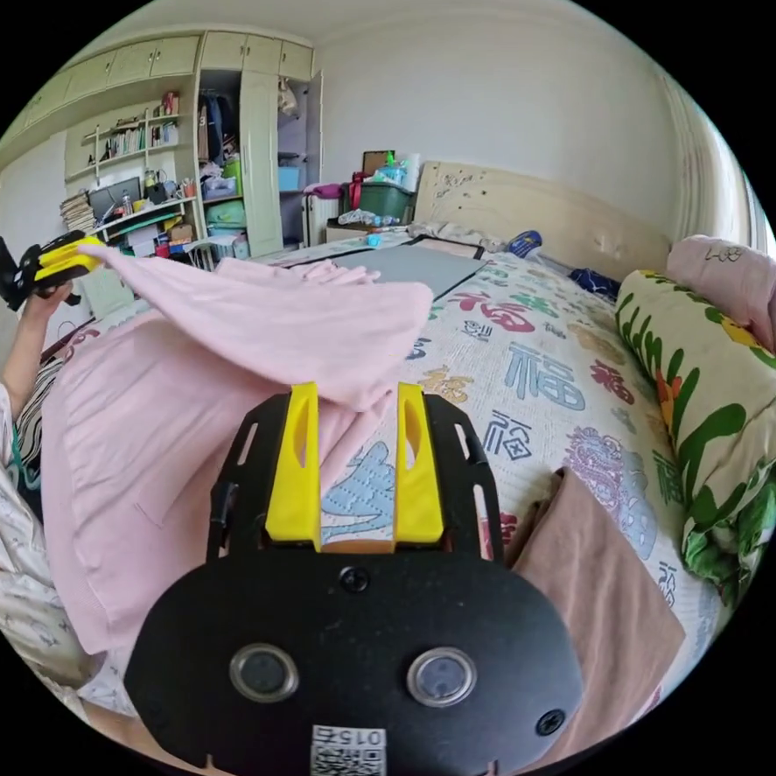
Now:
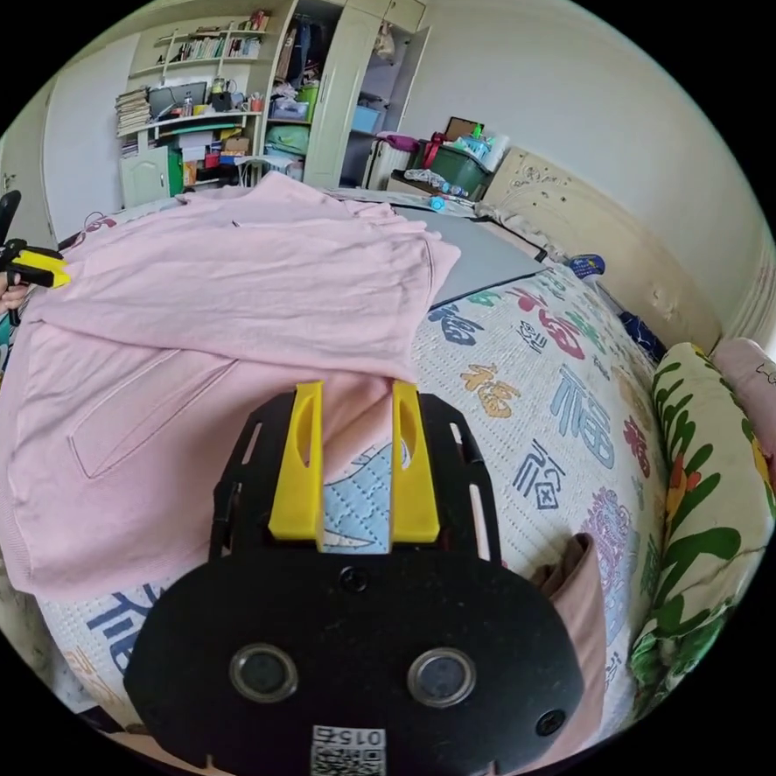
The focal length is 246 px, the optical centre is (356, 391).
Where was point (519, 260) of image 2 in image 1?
[458, 265]
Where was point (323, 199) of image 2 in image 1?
[273, 271]
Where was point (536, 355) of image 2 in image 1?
[484, 344]
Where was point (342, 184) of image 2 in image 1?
[286, 244]
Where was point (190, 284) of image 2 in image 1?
[193, 373]
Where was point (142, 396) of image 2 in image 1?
[184, 461]
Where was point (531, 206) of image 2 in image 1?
[457, 210]
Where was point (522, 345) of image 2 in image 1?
[469, 340]
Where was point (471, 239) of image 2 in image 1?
[411, 262]
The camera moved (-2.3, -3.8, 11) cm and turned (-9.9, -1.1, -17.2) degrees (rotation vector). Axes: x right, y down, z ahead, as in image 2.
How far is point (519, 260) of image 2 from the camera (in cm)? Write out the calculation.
In image 1: (458, 265)
Lens distortion: too large to triangulate
Depth ≈ 108.5 cm
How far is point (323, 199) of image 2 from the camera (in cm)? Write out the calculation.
In image 1: (273, 271)
Lens distortion: too large to triangulate
Depth ≈ 80.1 cm
